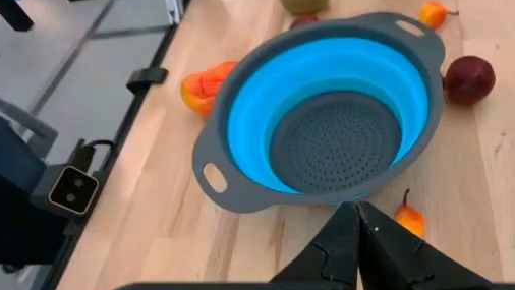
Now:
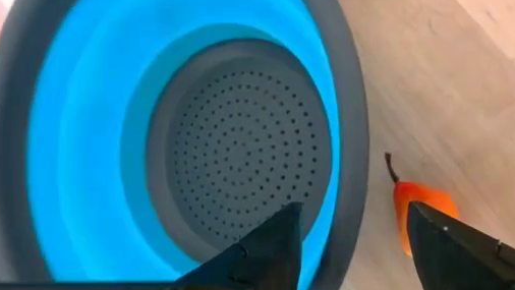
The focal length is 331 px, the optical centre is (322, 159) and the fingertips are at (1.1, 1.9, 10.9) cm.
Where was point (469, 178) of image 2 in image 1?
[437, 223]
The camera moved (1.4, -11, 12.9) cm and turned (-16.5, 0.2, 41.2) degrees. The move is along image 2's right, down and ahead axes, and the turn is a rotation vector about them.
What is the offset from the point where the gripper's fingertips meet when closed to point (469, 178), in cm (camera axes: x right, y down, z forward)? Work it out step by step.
In image 1: (437, 223)
Lens distortion: small
With the camera's turn undone = (437, 223) rotated by (16.5, -0.2, -41.2) degrees = (419, 42)
Disparity in y = 42 - 178 = -136 px
Pixels from centre = 42 - 159 = -117 px
Depth = (focal length * move down - pixels from centre * move ahead) / disparity = (331 * (-11) - (-117) * 12.9) / (-136) = (-3641 - (-1509.3)) / (-136) = -2131.7 / (-136) = 15.7 cm
Right of the camera = (x - centre x) * depth / focal length = (469 - 322) * 15.7 / 331 = 7.0 cm
Down from the camera = (y - centre y) * depth / focal length = (178 - 159) * 15.7 / 331 = 0.9 cm
Offset = (right, down, depth) - fingertips = (7.0, 0.9, 15.7) - (1.1, 1.9, 10.9) = (5.9, -1.0, 4.8) cm
Between the fingers? no
